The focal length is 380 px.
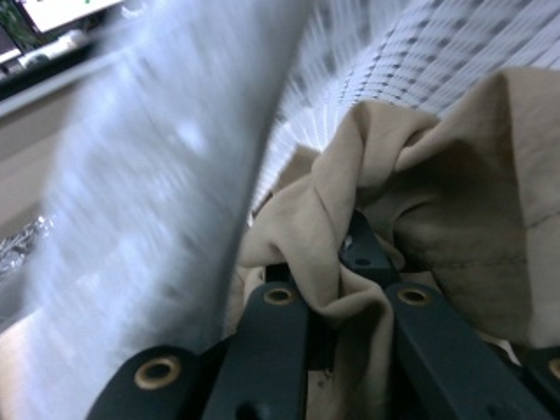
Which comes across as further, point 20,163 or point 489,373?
point 20,163

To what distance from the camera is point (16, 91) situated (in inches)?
47.57

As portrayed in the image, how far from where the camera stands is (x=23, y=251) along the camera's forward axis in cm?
190.0

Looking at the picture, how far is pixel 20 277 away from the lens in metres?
1.72

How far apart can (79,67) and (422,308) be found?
1.48 metres

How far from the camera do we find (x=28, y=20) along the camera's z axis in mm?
1442

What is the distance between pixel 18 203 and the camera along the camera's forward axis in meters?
1.34

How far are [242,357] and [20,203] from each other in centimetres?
156.9

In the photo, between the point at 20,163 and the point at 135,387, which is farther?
the point at 20,163

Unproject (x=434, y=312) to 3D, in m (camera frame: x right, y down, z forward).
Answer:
(0.028, 0.018, 0.066)

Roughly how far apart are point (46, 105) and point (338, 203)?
1506 millimetres

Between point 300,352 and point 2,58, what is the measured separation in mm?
1801

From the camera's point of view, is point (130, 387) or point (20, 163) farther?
point (20, 163)

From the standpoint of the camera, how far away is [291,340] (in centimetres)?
6.1

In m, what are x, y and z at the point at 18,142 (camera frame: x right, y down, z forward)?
(-0.874, -0.225, 1.290)

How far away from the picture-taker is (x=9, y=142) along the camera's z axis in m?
1.27

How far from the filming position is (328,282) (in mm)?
78
